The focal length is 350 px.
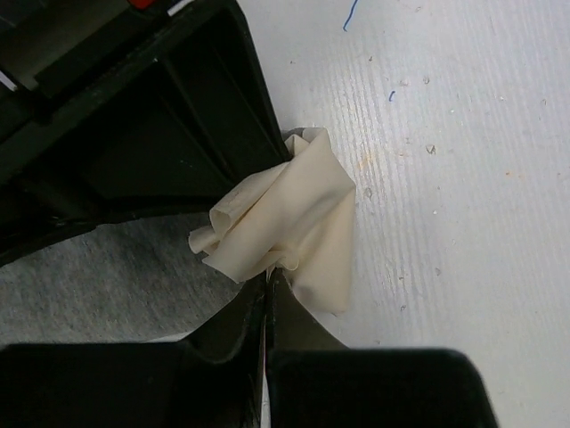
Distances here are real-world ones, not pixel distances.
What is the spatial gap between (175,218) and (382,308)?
10.6cm

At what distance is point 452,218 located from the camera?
164 millimetres

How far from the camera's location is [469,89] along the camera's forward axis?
0.533 feet

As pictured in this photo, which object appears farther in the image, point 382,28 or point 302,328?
point 382,28

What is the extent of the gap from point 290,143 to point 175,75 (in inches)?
2.14

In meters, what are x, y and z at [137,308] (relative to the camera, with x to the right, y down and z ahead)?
(-0.072, 0.043, 0.163)

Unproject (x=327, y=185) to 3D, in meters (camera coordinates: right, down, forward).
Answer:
(0.014, -0.012, 0.134)

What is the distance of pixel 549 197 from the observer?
0.16 meters

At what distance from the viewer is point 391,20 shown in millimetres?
162

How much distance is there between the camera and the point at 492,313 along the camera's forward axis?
165mm

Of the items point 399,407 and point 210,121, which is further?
point 210,121

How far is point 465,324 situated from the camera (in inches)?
6.49

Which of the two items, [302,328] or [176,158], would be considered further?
[176,158]

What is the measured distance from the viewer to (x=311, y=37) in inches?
6.36

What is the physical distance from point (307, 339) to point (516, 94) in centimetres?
15.8

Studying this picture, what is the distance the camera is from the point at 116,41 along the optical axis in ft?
0.24

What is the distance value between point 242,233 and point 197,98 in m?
0.05

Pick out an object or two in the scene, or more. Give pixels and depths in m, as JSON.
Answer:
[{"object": "grey cloth", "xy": [98, 281], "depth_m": 0.163}]
